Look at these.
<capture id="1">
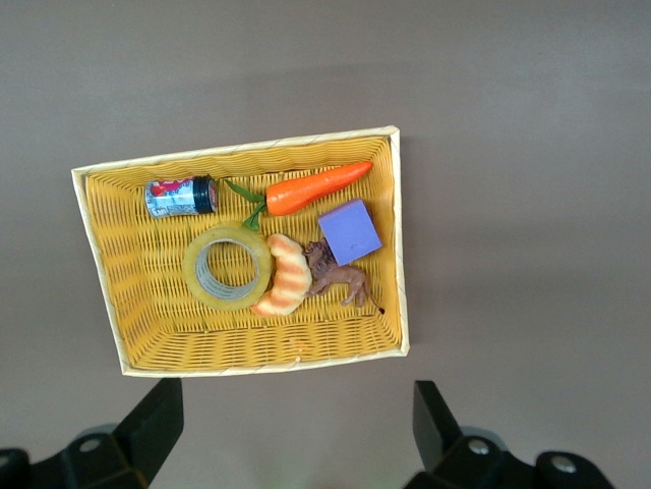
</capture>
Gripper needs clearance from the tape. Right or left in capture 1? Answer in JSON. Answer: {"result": "right"}
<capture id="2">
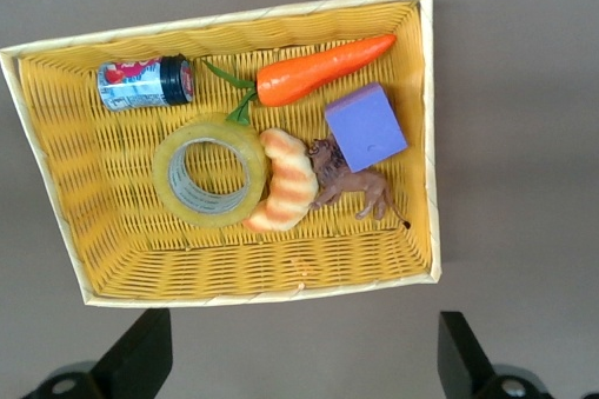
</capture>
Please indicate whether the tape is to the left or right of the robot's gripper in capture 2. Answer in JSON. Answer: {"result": "left"}
